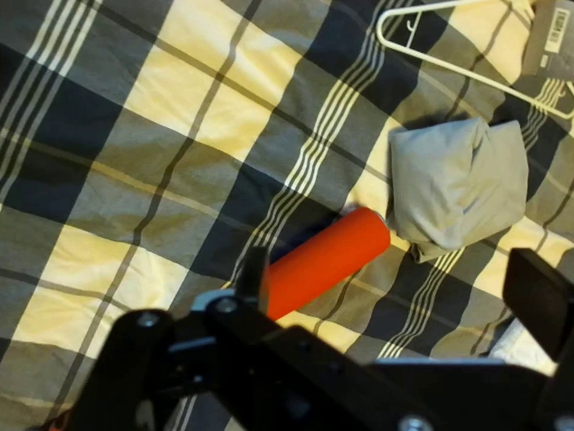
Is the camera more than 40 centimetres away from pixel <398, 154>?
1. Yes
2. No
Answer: 1.
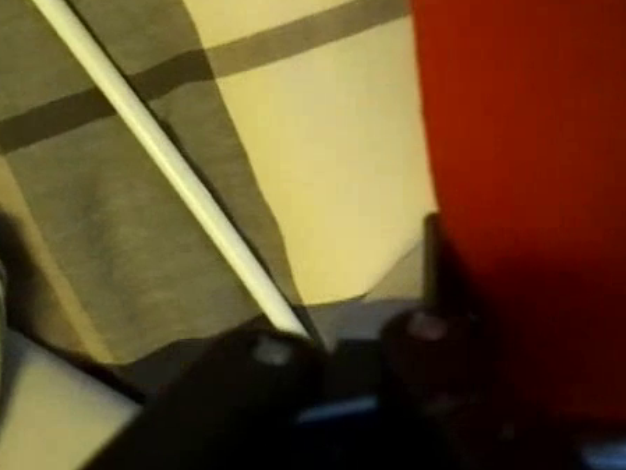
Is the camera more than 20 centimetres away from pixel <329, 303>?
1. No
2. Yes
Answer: 2.
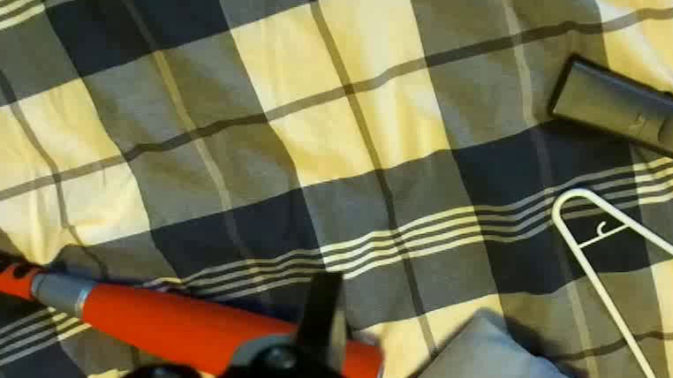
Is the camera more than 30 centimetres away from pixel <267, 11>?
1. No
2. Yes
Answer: 2.
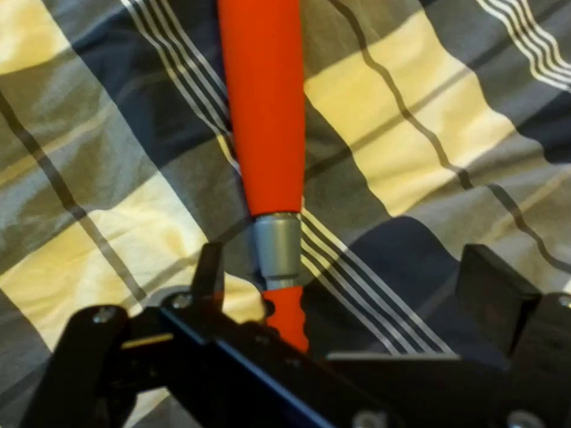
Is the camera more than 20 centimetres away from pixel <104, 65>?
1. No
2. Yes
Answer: 2.
